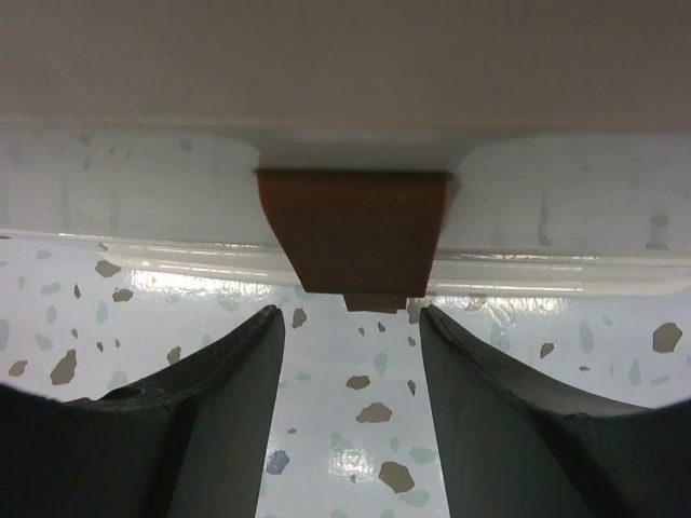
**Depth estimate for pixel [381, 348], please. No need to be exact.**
253 millimetres

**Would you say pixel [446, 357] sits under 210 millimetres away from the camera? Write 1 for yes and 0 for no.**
1

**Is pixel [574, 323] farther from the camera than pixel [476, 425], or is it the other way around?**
Pixel [574, 323]

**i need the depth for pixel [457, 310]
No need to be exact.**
251 millimetres

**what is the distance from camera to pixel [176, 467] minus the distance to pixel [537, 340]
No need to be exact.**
-182 millimetres

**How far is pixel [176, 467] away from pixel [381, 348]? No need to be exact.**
195 millimetres

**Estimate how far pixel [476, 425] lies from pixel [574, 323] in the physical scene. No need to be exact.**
190 millimetres

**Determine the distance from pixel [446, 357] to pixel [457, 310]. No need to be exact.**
144 millimetres

